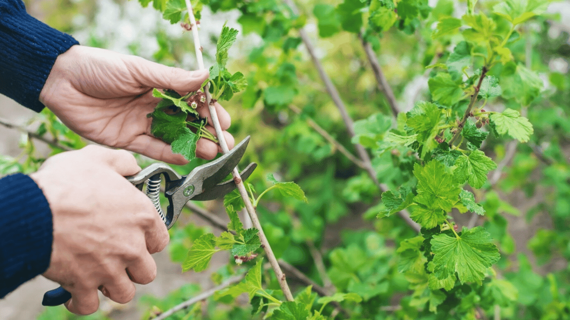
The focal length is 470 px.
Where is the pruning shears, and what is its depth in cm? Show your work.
Location: (178, 192)
Endpoints: (41, 301), (248, 141)
Span in pixels = sqrt((248 - 41)^2 + (301 - 141)^2) = 262 px
Physical span: about 21.2 cm
Distance from the camera = focal length * physical span / span in pixels = 470 * 21.2 / 262 = 38.0 cm
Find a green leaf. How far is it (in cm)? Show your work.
Location: (464, 255)
Endpoints: (433, 258), (498, 250)
Span in pixels = sqrt((498 - 433)^2 + (258 - 250)^2) = 65 px
Physical span: about 4.5 cm
Distance from the camera = focal length * physical span / span in pixels = 470 * 4.5 / 65 = 32.5 cm
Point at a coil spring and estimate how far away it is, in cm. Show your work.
Location: (155, 194)
Endpoints: (152, 176), (162, 221)
Span in pixels = sqrt((162 - 152)^2 + (221 - 176)^2) = 46 px
Physical span: about 3.7 cm
Distance from the camera = focal length * physical span / span in pixels = 470 * 3.7 / 46 = 37.8 cm
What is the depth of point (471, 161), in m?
0.322
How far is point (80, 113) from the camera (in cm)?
46.7
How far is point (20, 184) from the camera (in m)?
0.312
